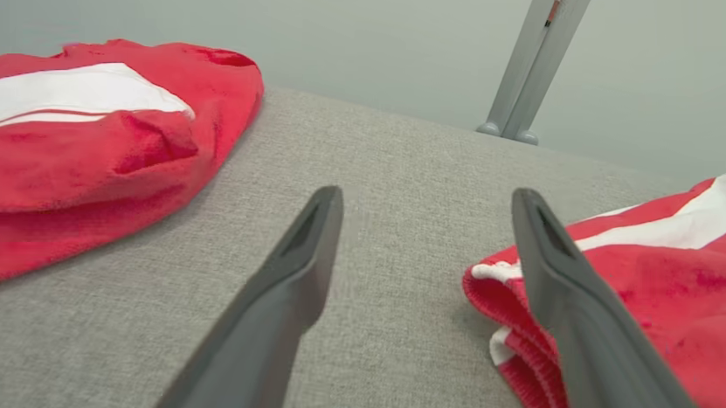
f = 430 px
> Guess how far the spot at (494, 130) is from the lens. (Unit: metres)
It's roughly 0.681m from the lens.
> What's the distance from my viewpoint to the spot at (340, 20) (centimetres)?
It's roughly 60.7cm from the lens.
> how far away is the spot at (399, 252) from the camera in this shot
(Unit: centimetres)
Roughly 23.4cm.
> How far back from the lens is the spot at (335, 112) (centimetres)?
36.4cm from the camera.
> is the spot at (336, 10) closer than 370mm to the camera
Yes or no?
no
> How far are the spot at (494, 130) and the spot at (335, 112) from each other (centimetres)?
Estimated: 40.1cm.
